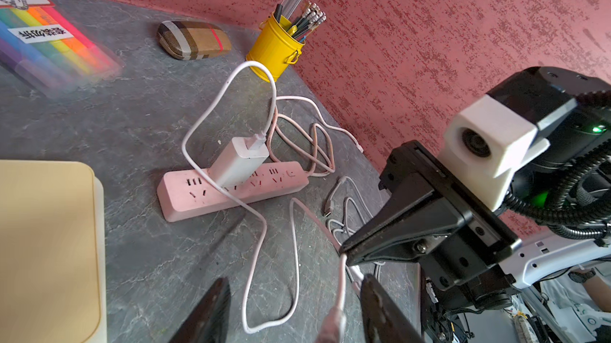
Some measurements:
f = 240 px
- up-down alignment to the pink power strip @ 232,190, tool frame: down 87 millimetres
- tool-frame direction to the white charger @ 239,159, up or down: down
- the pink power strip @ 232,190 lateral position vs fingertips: left 76 millimetres
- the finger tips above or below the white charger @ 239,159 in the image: below
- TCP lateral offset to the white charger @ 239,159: left 58 millimetres
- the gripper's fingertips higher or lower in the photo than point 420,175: lower
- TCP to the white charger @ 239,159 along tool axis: 161 millimetres
